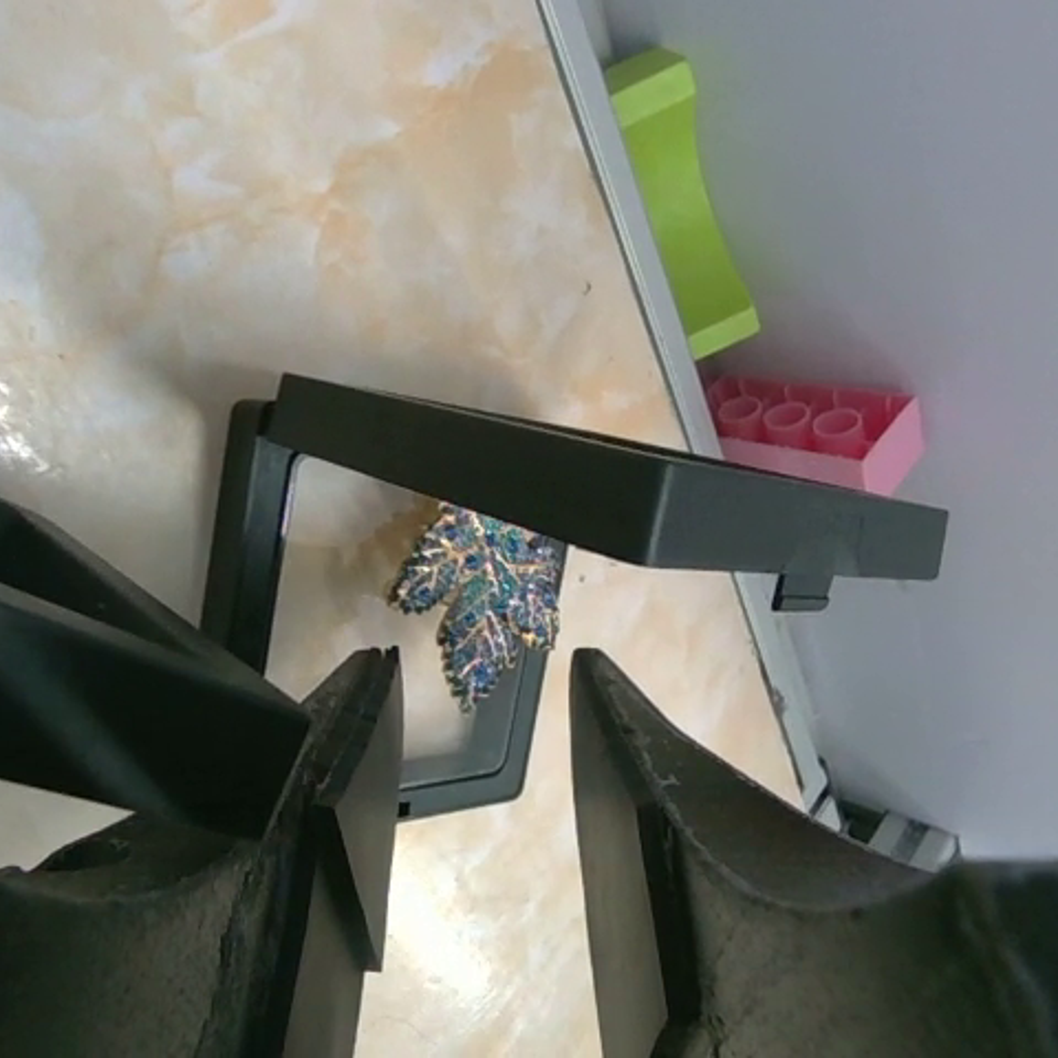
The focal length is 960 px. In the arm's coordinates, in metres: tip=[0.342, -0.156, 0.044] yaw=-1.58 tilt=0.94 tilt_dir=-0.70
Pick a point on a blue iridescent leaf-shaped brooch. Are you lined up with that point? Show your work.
Blue iridescent leaf-shaped brooch: pixel (479, 591)
Going straight down, the gripper lands at: (423, 645)
Offset right in the image ≈ 0.011 m
Offset up in the image ≈ 0.007 m
Image right, in the arm's axes = (cos(yaw), sin(yaw)) = (cos(-1.58), sin(-1.58)) = (-0.009, -1.000)
Image up, in the arm's axes = (-sin(yaw), cos(yaw)) = (1.000, -0.009)
Move = offset right × image right + offset up × image up = 0.011 × (-0.009, -1.000) + 0.007 × (1.000, -0.009) = (0.007, -0.011) m
Target = tip + move = (0.342, -0.156) + (0.007, -0.011) = (0.349, -0.167) m
Distance to move = √(0.007² + (-0.011)²) = 0.013 m
Lined up (within 0.02 m)? 0.013 < 0.02, so yes
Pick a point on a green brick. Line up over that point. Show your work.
Green brick: pixel (682, 199)
Going straight down, the gripper lands at: (423, 645)
Offset right in the image ≈ 0.121 m
Offset up in the image ≈ 0.087 m
Image right, in the arm's axes = (cos(yaw), sin(yaw)) = (cos(-1.58), sin(-1.58)) = (-0.009, -1.000)
Image up, in the arm's axes = (-sin(yaw), cos(yaw)) = (1.000, -0.009)
Move = offset right × image right + offset up × image up = 0.121 × (-0.009, -1.000) + 0.087 × (1.000, -0.009) = (0.086, -0.122) m
Target = tip + move = (0.342, -0.156) + (0.086, -0.122) = (0.428, -0.278) m
Distance to move = √(0.086² + (-0.122)²) = 0.149 m
Already lined up (within 0.02 m)? 0.149 ≥ 0.02, so no
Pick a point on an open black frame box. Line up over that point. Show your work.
Open black frame box: pixel (605, 474)
Going straight down, the gripper lands at: (423, 645)
Offset right in the image ≈ -0.028 m (measured in the arm's xy plane; from this camera angle, the point appears right of the landing spot)
Offset up in the image ≈ 0.038 m
Image right, in the arm's axes = (cos(yaw), sin(yaw)) = (cos(-1.58), sin(-1.58)) = (-0.009, -1.000)
Image up, in the arm's axes = (-sin(yaw), cos(yaw)) = (1.000, -0.009)
Move = offset right × image right + offset up × image up = -0.028 × (-0.009, -1.000) + 0.038 × (1.000, -0.009) = (0.038, 0.028) m
Target = tip + move = (0.342, -0.156) + (0.038, 0.028) = (0.380, -0.128) m
Distance to move = √(0.038² + 0.028²) = 0.047 m
Already lined up (within 0.02 m)? 0.047 ≥ 0.02, so no
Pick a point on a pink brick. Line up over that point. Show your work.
Pink brick: pixel (814, 419)
Going straight down, the gripper lands at: (423, 645)
Offset right in the image ≈ 0.164 m
Offset up in the image ≈ 0.029 m
Image right, in the arm's axes = (cos(yaw), sin(yaw)) = (cos(-1.58), sin(-1.58)) = (-0.009, -1.000)
Image up, in the arm's axes = (-sin(yaw), cos(yaw)) = (1.000, -0.009)
Move = offset right × image right + offset up × image up = 0.164 × (-0.009, -1.000) + 0.029 × (1.000, -0.009) = (0.028, -0.164) m
Target = tip + move = (0.342, -0.156) + (0.028, -0.164) = (0.370, -0.320) m
Distance to move = √(0.028² + (-0.164)²) = 0.166 m
Already lined up (within 0.02 m)? 0.166 ≥ 0.02, so no
